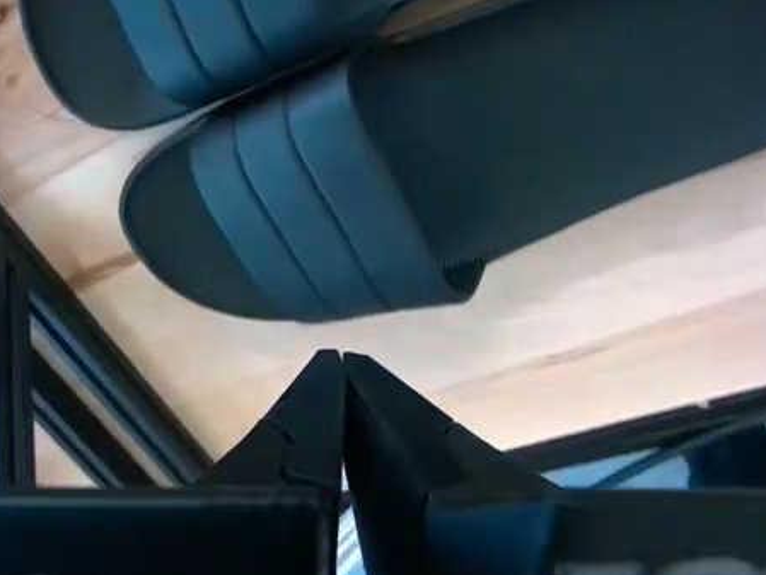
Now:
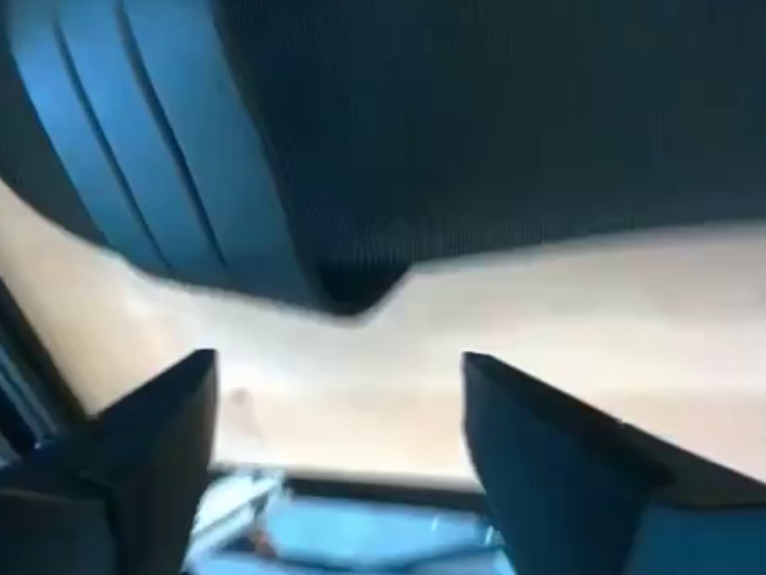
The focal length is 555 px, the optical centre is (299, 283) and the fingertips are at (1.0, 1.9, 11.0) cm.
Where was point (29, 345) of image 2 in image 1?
[167, 416]
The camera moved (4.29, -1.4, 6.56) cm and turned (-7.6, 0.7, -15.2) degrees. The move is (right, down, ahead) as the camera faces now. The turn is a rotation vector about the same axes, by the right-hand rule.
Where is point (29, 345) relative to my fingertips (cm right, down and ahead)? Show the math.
In image 1: (167, 416)
Lens distortion: small
Corrected for the turn = (167, 416) rotated by (7.6, -0.7, 15.2) degrees = (142, 302)
Parallax in x = 142 - 29 = 113 px
Pixels from centre = 142 - 299 = -157 px
Depth = (focal length * move right - pixels from centre * move ahead) / parallax = (555 * 4.29 - (-157) * 6.56) / 113 = (2380.95 - (-1029.92)) / 113 = 3410.87 / 113 = 30.2 cm
Right of the camera = (x - centre x) * depth / focal length = (29 - 299) * 30.2 / 555 = -14.7 cm
Down from the camera = (y - centre y) * depth / focal length = (345 - 283) * 30.2 / 555 = 3.4 cm
From the fingertips = (right, down, depth) - fingertips = (-14.7, 3.4, 30.2) - (1.0, 1.9, 11.0) = (-15.7, 1.5, 19.2) cm
Would the fingertips close on that exact spot? no
